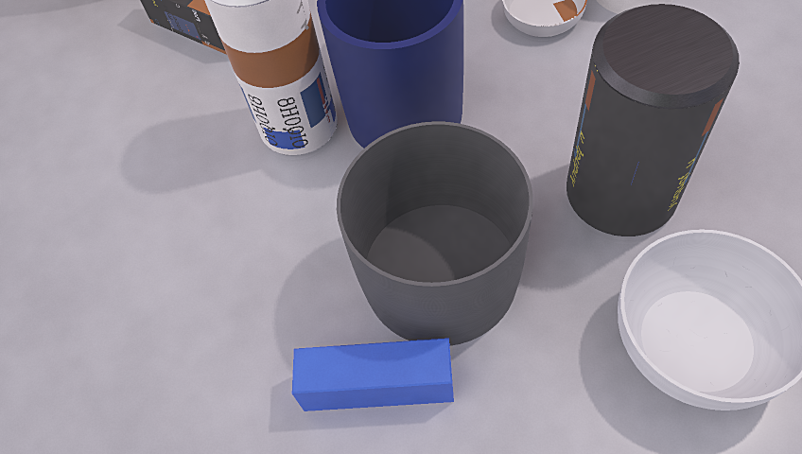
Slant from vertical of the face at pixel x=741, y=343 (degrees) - 90°
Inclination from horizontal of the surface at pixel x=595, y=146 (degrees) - 90°
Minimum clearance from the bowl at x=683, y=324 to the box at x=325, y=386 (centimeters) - 8.6 cm
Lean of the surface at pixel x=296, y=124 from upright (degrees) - 0°
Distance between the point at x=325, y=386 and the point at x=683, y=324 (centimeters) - 19.4 cm
